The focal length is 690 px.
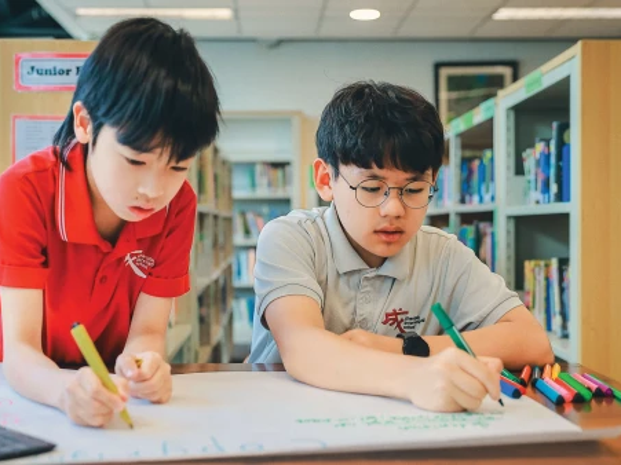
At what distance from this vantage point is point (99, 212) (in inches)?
40.8

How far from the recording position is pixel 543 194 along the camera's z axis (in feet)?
8.00

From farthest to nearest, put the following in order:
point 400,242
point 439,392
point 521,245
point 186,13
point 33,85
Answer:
point 186,13, point 521,245, point 33,85, point 400,242, point 439,392

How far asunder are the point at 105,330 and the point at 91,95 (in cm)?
42

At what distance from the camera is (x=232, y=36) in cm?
679

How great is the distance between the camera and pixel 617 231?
1.94m

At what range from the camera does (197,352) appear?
3128 millimetres

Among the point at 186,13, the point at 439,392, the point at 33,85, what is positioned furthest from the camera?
the point at 186,13

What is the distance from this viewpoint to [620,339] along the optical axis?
1942 mm

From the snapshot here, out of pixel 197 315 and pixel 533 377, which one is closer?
pixel 533 377

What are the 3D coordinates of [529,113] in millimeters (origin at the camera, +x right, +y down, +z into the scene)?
(875, -477, 2791)

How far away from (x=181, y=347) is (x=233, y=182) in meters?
4.41

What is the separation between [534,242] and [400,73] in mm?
4514

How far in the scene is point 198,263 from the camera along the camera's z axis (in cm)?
319

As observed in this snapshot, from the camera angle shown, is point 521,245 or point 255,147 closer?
point 521,245

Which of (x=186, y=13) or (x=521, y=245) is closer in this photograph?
(x=521, y=245)

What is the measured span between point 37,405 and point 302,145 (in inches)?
209

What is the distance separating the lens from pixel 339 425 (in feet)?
2.33

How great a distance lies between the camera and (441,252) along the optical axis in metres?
1.33

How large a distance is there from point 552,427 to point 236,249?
613 cm

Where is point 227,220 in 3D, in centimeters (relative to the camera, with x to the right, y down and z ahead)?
(-66, -9, 549)

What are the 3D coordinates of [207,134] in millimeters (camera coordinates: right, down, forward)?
(-136, -130, 901)

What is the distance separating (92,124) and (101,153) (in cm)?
4
